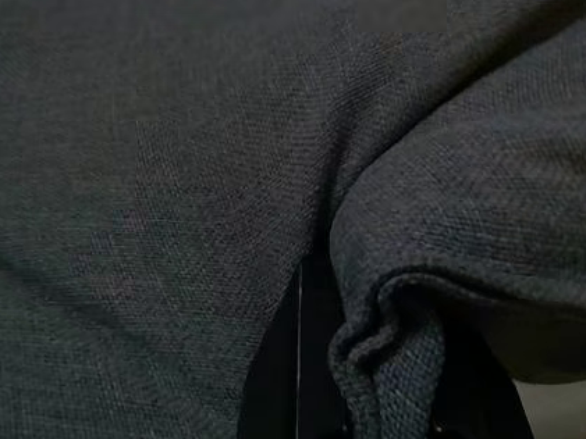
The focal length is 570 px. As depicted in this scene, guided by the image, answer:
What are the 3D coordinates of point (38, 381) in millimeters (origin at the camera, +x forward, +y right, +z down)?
(99, -43, 27)

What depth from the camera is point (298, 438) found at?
0.065m

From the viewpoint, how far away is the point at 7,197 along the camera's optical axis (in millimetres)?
120

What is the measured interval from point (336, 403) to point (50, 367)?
0.057m

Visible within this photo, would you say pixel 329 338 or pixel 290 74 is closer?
pixel 329 338

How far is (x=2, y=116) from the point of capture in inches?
5.16

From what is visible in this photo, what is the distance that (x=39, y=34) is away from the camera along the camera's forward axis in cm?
13.7

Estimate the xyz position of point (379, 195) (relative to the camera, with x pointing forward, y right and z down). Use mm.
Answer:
(77, 12, -3)

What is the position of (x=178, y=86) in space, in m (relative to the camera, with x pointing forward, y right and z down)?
(0.118, -0.024, -0.028)

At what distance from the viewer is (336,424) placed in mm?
65

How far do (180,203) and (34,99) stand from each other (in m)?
0.051

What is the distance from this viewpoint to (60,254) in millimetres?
110

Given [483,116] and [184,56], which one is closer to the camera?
[483,116]

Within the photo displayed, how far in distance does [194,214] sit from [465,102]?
53 mm

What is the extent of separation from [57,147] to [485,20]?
9.0 cm

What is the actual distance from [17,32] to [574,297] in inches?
5.38

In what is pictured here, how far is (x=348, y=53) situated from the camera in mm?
105

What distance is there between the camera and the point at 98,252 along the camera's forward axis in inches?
4.25

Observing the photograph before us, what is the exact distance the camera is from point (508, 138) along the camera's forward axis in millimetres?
69

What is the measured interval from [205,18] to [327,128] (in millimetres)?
48
